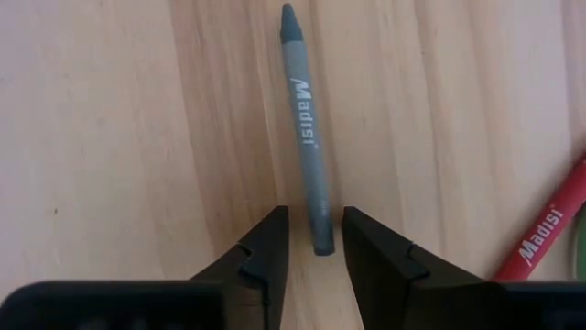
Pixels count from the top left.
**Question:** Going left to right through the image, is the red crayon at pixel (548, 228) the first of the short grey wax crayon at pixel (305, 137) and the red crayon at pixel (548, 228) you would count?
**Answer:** No.

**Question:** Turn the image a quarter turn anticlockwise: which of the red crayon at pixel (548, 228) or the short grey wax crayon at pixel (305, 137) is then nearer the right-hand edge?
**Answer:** The red crayon.

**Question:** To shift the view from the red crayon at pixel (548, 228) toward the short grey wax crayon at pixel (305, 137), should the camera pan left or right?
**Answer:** Left.

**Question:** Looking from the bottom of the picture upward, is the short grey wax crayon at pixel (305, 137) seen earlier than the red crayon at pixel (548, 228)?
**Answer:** No.

